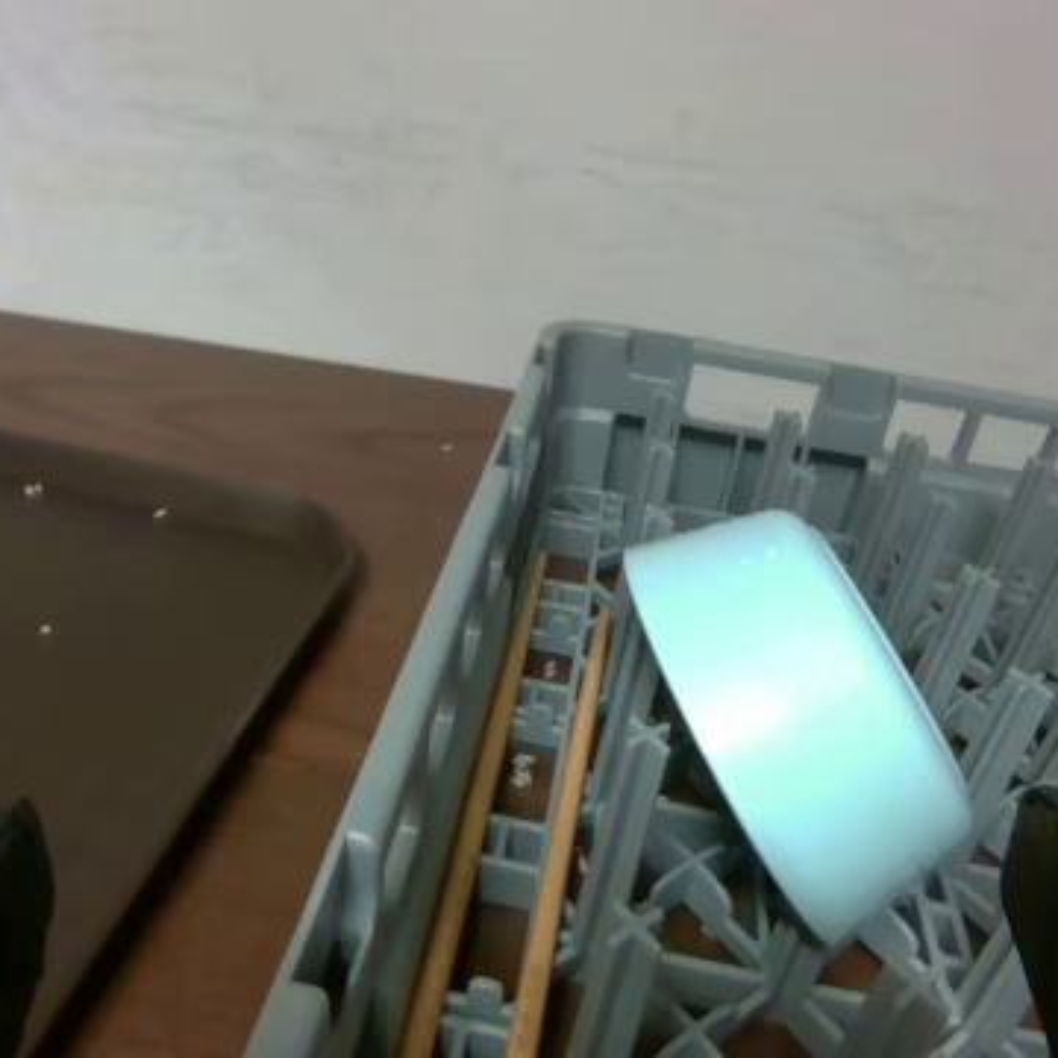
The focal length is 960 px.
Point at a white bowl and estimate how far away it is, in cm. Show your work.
Location: (827, 750)
Endpoints: (701, 531), (903, 889)
Span in pixels = sqrt((903 - 701)^2 + (889 - 531)^2) = 411 px
Physical span ≈ 9.8 cm
Distance = focal length * physical span / span in pixels = 960 * 9.8 / 411 = 22.9 cm
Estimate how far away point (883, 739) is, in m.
0.216
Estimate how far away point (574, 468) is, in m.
0.471
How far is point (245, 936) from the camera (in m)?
0.267
